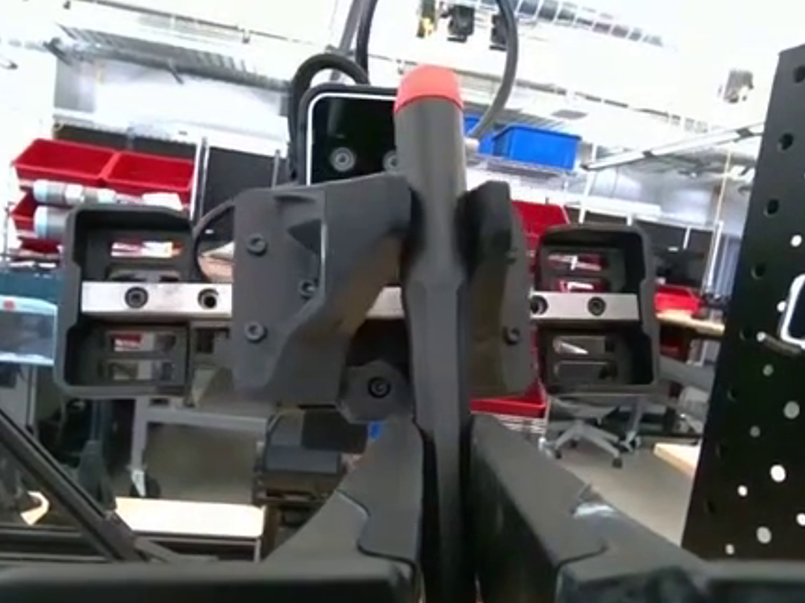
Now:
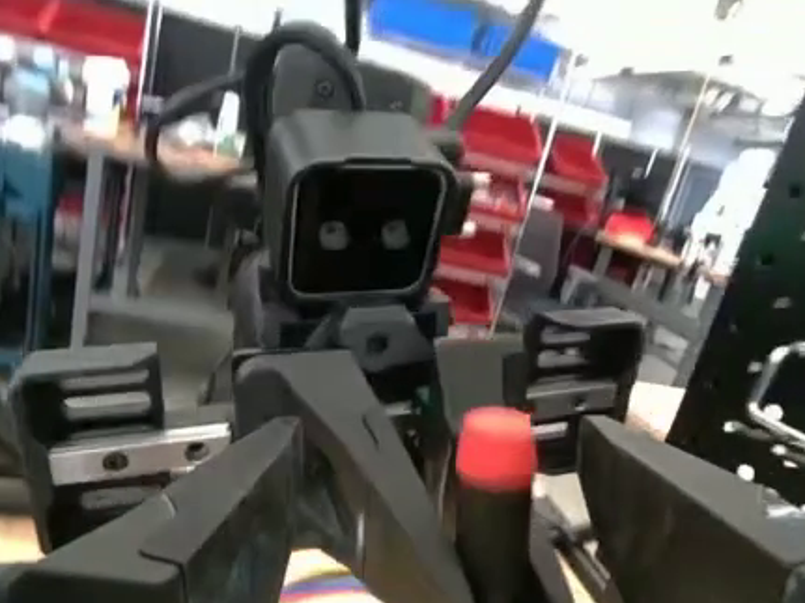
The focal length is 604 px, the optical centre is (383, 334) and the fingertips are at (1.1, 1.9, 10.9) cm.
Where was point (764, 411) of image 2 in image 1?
[798, 338]
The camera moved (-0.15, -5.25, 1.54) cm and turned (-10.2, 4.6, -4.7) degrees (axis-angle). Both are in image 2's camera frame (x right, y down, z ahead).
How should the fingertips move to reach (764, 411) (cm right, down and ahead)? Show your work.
In image 1: (798, 338)
Lens distortion: small
Without the rotation = (798, 338) rotated by (10.2, -4.6, 4.7) degrees = (736, 263)
Parallax in y = 263 − 411 = -148 px
Pixels from centre = 263 − 334 = -71 px
Depth = (focal length × move down − pixels from centre × move ahead) ÷ parallax = (604 × (-5.25) − (-71) × 1.54) ÷ (-148) = (-3171 − (-109.34)) ÷ (-148) = -3061.66 ÷ (-148) = 20.7 cm
Right of the camera ≈ 13.2 cm
Down from the camera ≈ 2.7 cm
From the fingertips = (right, down, depth) − fingertips = (13.2, 2.7, 20.7) − (1.1, 1.9, 10.9) = (12.1, 0.8, 9.8) cm
Between the fingers? no
